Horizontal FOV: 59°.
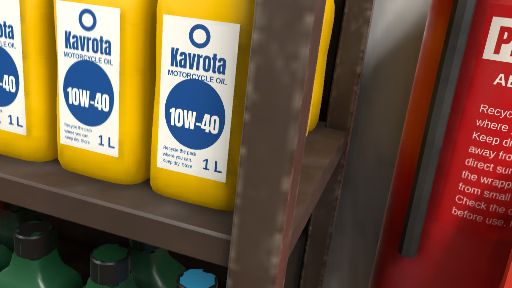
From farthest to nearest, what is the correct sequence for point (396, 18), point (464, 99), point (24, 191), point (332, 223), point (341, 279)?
point (341, 279)
point (332, 223)
point (396, 18)
point (464, 99)
point (24, 191)

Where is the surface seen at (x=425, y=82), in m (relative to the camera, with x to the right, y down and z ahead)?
(0.163, -0.059, 0.432)

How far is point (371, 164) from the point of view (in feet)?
1.985

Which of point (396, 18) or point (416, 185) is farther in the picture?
point (396, 18)

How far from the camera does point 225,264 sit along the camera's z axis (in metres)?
0.298

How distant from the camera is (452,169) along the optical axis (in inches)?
16.15

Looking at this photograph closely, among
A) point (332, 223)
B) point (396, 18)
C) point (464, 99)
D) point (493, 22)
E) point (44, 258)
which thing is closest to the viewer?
point (493, 22)

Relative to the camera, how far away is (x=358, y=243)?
64.1cm

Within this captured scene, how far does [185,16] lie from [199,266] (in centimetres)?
52.9

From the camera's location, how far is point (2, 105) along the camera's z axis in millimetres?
361

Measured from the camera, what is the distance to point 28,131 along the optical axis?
0.362 meters

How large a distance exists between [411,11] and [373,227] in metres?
0.291

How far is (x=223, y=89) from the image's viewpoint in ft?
0.971

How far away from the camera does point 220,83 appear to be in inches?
11.64

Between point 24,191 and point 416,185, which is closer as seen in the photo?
point 24,191

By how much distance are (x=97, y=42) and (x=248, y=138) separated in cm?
14.2

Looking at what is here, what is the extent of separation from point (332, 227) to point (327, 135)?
0.143 m

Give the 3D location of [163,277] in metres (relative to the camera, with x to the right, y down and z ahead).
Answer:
(-0.094, 0.135, 0.455)

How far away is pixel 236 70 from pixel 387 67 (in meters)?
0.330

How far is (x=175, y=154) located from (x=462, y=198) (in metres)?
0.265

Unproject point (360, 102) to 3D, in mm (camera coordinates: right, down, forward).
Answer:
(137, -54, 588)

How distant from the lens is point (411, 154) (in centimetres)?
45.2

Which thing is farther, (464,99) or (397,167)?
(397,167)
